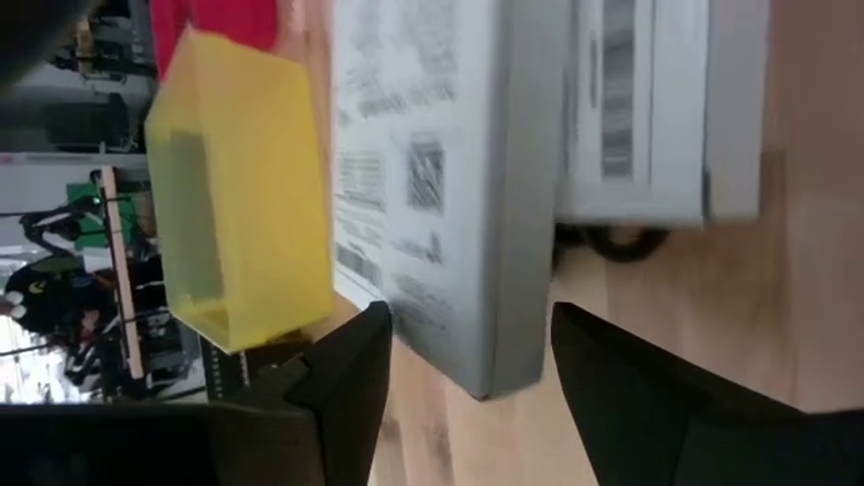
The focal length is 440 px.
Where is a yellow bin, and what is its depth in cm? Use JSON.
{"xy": [232, 139], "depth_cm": 25.0}
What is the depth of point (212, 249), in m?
0.459
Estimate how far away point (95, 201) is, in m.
2.571
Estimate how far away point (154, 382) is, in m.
2.663
